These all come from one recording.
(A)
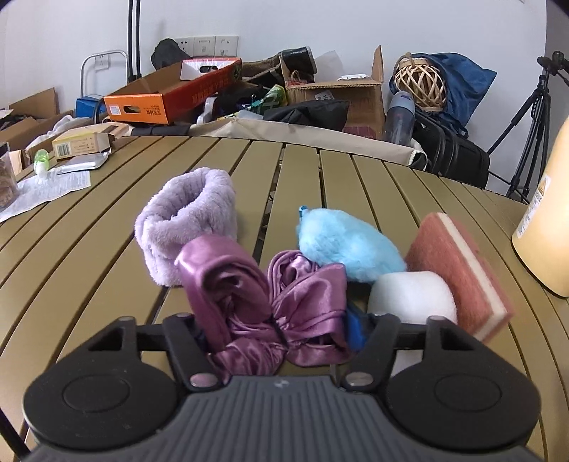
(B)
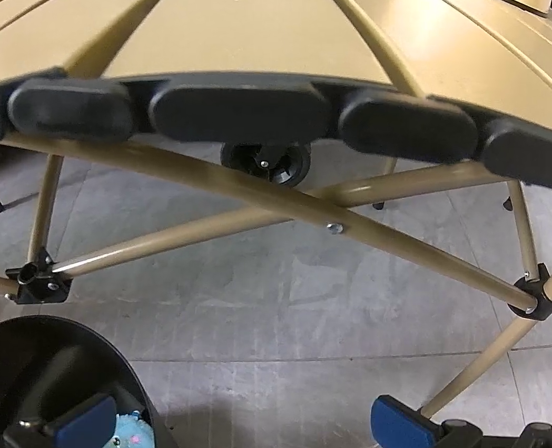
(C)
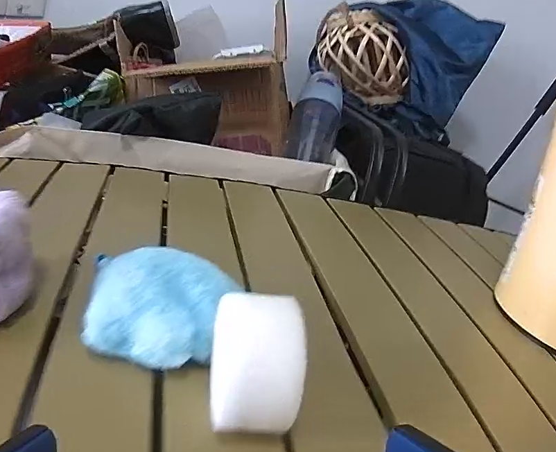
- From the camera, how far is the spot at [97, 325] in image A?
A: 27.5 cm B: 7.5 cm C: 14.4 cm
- C
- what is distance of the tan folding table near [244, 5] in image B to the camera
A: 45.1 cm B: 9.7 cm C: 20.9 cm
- B
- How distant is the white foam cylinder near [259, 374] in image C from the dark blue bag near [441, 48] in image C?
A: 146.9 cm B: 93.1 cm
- B
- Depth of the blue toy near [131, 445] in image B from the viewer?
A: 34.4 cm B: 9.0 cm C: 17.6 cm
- A
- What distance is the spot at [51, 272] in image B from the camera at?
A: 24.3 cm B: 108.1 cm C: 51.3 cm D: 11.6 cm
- A
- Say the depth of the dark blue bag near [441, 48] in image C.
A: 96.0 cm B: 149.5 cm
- A
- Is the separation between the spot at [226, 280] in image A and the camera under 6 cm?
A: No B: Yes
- A
